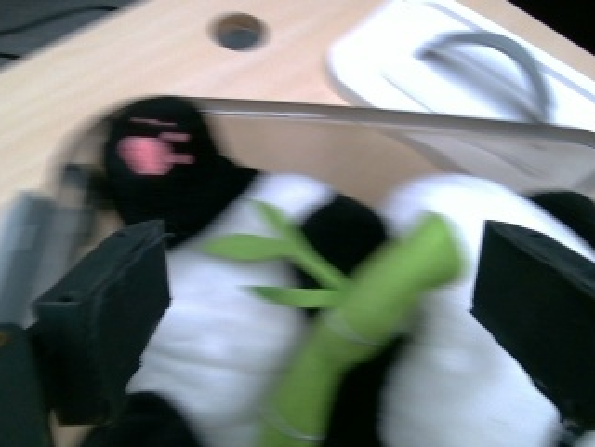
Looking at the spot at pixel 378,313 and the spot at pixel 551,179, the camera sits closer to the spot at pixel 378,313.
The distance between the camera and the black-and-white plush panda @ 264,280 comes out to 142mm.
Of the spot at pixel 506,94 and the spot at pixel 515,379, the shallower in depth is the spot at pixel 515,379.
